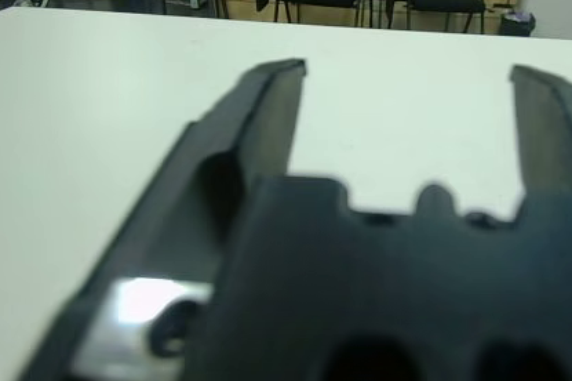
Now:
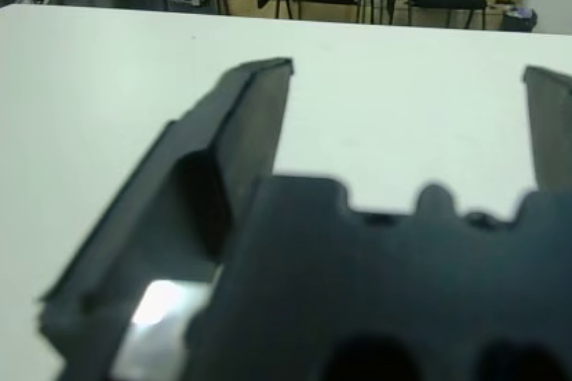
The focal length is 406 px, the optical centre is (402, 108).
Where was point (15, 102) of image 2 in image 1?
[17, 105]
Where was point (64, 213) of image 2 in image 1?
[66, 215]
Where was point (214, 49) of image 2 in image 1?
[214, 52]
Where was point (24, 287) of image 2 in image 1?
[27, 288]
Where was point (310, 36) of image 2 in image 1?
[310, 40]
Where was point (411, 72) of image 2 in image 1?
[410, 76]
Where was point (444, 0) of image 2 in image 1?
[443, 4]
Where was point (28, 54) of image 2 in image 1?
[29, 56]
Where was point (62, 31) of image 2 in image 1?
[63, 33]
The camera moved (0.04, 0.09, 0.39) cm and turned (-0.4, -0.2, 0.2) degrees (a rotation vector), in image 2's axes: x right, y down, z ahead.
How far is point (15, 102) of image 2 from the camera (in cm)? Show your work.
Same point in image 1: (17, 105)
Lens distortion: too large to triangulate
Depth ≈ 38.0 cm
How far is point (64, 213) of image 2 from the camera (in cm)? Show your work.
Same point in image 1: (66, 215)
Lens distortion: small
Corrected for the turn = (66, 215) rotated by (0.4, 0.2, -0.2) degrees = (69, 213)
Disparity in x = 69 - 64 = 5 px, too small to triangulate
Depth ≈ 25.9 cm
